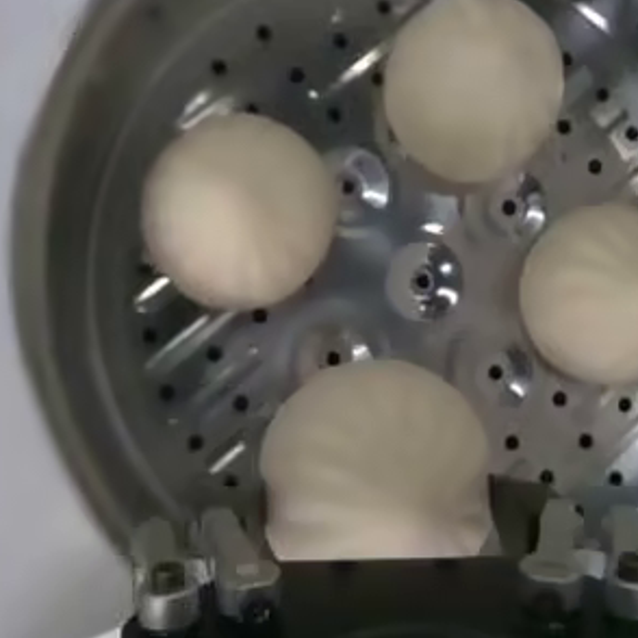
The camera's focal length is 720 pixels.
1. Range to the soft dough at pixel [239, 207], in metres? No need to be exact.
0.26
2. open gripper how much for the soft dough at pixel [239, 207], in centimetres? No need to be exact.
7
